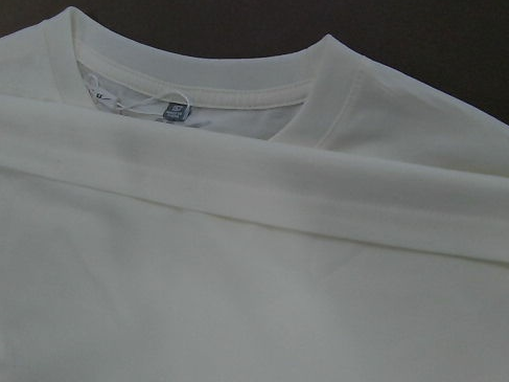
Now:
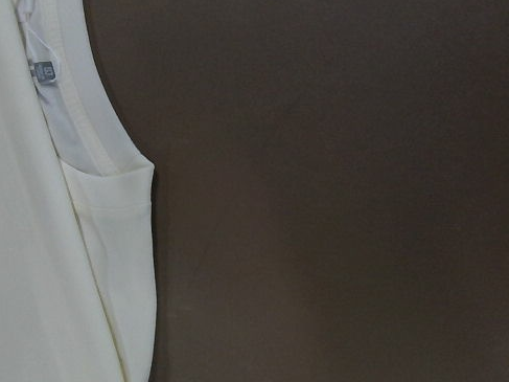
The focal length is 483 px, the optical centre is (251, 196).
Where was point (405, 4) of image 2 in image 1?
out of view
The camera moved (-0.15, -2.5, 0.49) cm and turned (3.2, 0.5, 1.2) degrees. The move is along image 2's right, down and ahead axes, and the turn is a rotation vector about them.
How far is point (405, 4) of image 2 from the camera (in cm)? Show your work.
Same point in image 1: out of view, so can't triangulate
Depth by eye ~ 24.9 cm
